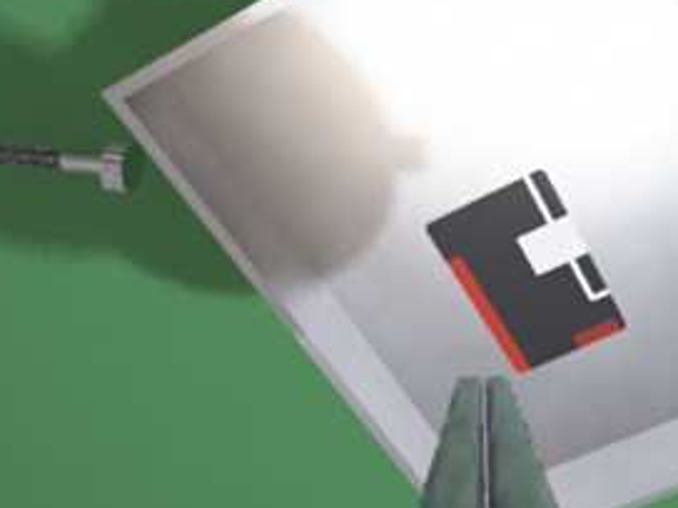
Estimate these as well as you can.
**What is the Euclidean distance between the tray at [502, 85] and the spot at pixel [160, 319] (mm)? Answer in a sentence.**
The 3D distance between the tray at [502, 85] and the spot at pixel [160, 319] comes to 178 mm.

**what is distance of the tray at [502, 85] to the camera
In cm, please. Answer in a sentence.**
The distance from the camera to the tray at [502, 85] is 23.2 cm.

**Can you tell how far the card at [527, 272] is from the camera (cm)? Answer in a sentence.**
Measured from the camera, the card at [527, 272] is 26.7 cm away.

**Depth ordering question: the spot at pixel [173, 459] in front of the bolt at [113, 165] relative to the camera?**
nope

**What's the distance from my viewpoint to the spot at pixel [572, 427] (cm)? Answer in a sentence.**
Seen from the camera, the spot at pixel [572, 427] lies at a depth of 30.4 cm.

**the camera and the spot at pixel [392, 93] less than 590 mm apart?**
yep

